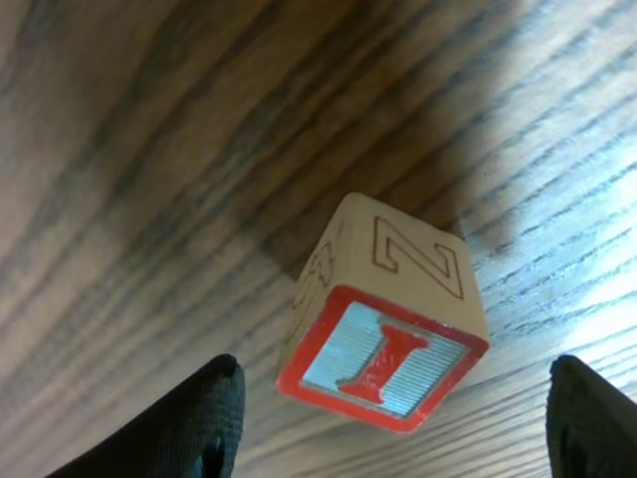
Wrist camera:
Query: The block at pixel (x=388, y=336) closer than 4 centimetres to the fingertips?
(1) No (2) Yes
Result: 2
